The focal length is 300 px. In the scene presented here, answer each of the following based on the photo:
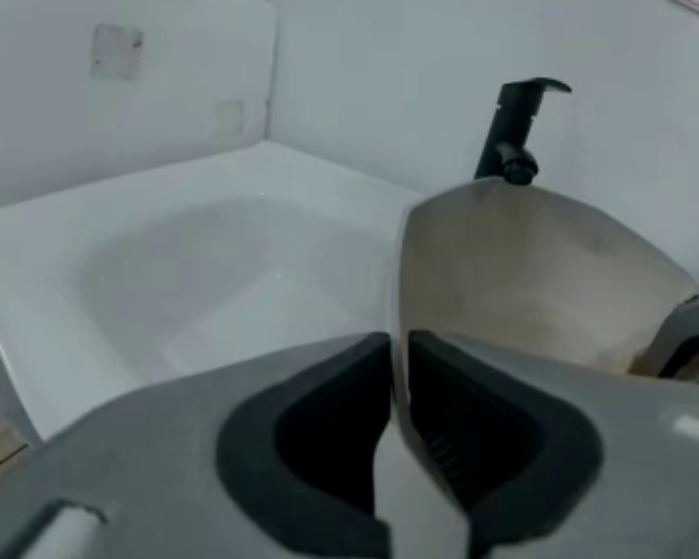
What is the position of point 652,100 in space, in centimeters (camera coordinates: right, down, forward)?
(37.4, -19.6, 21.1)

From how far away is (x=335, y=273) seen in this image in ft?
0.855

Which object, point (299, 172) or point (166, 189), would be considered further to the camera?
point (299, 172)

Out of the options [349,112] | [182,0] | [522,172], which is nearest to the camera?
[522,172]

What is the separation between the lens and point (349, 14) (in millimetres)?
320

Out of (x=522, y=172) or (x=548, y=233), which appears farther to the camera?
(x=548, y=233)

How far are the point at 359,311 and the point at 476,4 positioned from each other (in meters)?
0.389

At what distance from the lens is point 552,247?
9.01 inches

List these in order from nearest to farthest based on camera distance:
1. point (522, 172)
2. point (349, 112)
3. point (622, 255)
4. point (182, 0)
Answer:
point (522, 172) → point (622, 255) → point (182, 0) → point (349, 112)

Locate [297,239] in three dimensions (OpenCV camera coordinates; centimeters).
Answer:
(-4.8, -3.6, 28.0)

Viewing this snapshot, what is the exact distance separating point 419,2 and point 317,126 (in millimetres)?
240

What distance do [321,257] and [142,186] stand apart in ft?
0.693

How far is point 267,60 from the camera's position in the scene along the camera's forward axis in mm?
393

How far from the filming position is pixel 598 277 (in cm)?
22.0

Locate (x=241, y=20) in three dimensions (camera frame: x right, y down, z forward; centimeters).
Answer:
(-17.2, -35.1, 31.9)

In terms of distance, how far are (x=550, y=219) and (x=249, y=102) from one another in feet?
1.482

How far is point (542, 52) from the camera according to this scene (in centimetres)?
24.6

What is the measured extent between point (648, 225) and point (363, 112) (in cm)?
44.4

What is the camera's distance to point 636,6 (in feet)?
0.520

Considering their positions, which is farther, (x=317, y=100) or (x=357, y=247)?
(x=317, y=100)

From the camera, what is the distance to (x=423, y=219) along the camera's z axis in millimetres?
169

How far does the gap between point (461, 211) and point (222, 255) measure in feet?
0.610

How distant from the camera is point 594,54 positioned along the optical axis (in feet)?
0.716
